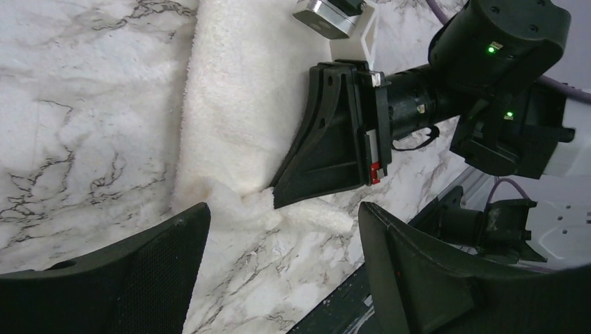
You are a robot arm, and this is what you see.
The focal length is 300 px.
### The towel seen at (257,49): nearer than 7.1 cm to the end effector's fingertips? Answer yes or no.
No

